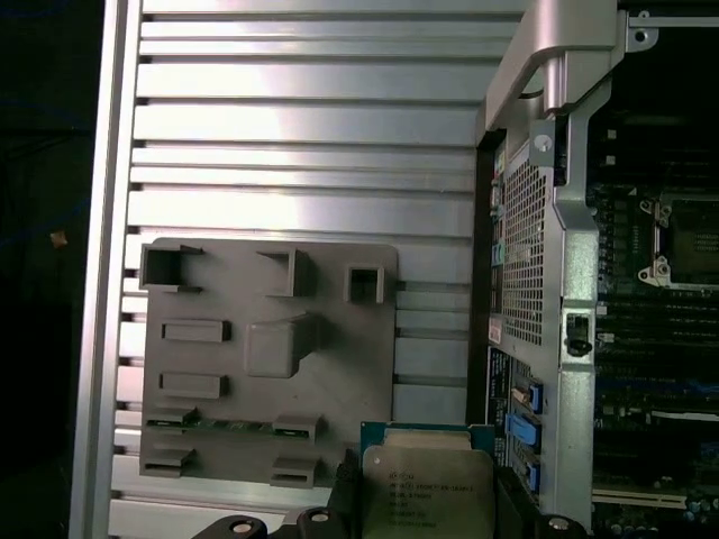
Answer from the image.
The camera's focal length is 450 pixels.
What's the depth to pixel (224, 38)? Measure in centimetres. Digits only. 40.1
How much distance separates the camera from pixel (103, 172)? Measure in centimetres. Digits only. 40.2
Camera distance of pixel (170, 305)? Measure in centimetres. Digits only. 38.7
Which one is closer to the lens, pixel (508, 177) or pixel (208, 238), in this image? pixel (508, 177)
